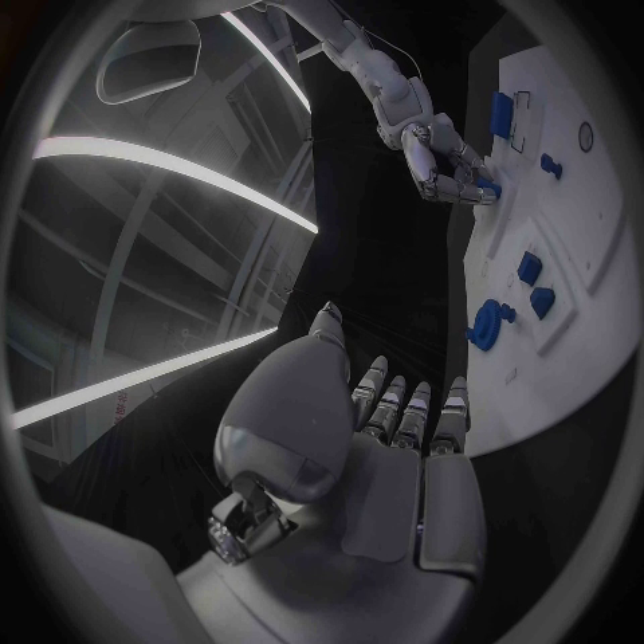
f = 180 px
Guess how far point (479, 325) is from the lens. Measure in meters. ~0.170 m
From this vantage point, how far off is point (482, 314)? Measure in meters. ~0.168 m
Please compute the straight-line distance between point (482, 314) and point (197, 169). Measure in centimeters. ~168.2 cm
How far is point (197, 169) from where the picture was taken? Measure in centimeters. ~99.0 cm
